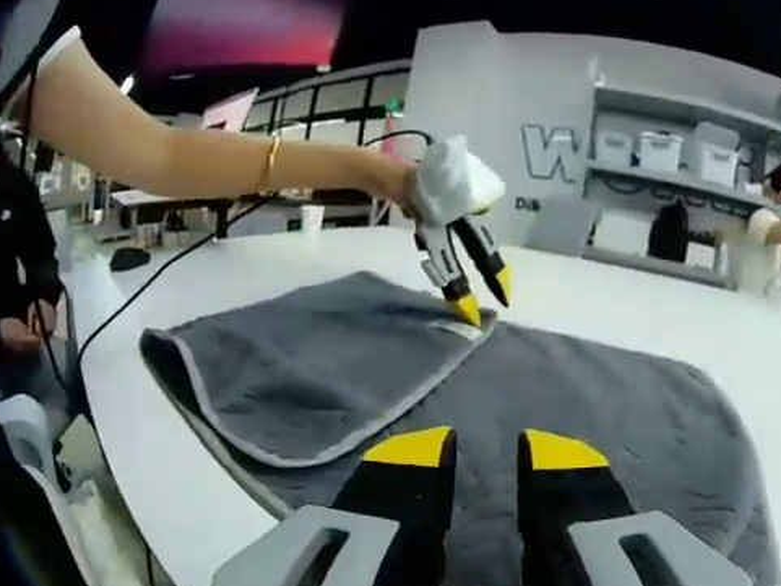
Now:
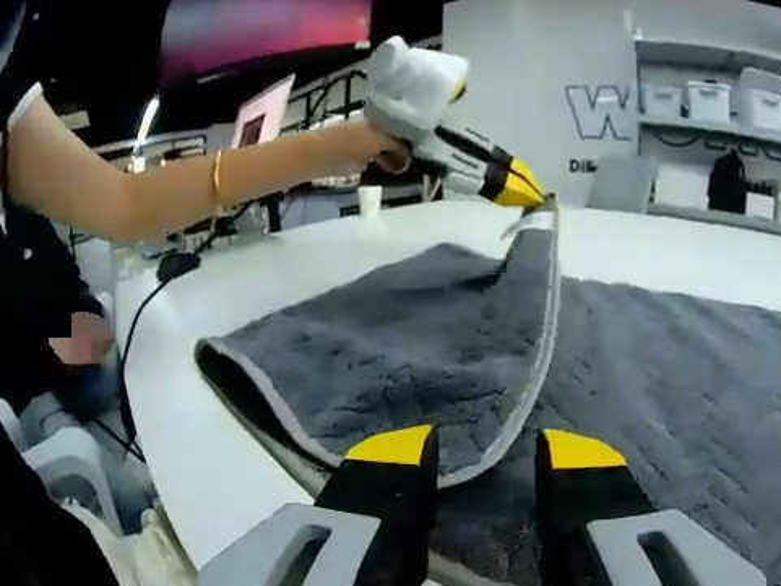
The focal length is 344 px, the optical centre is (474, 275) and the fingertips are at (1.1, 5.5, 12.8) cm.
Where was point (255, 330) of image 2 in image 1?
[196, 328]
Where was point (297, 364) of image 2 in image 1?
[234, 366]
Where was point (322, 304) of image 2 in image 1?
[258, 313]
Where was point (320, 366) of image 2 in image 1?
[254, 370]
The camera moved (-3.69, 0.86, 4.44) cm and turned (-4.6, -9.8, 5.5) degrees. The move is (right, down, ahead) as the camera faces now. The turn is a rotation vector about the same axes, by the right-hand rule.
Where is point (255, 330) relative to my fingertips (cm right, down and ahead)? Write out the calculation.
In image 1: (196, 328)
Lens distortion: too large to triangulate
Depth ≈ 22.6 cm
Right of the camera ≈ -17.0 cm
Down from the camera ≈ 4.3 cm
From the fingertips = (right, down, depth) - fingertips = (-17.0, 4.3, 22.6) - (1.1, 5.5, 12.8) = (-18.1, -1.2, 9.8) cm
If I closed now, would that point be between the fingertips? no
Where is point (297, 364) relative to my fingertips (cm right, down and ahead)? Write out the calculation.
In image 1: (234, 366)
Lens distortion: too large to triangulate
Depth ≈ 18.2 cm
Right of the camera ≈ -10.6 cm
Down from the camera ≈ 5.3 cm
From the fingertips = (right, down, depth) - fingertips = (-10.6, 5.3, 18.2) - (1.1, 5.5, 12.8) = (-11.7, -0.2, 5.4) cm
If I closed now, would that point be between the fingertips? no
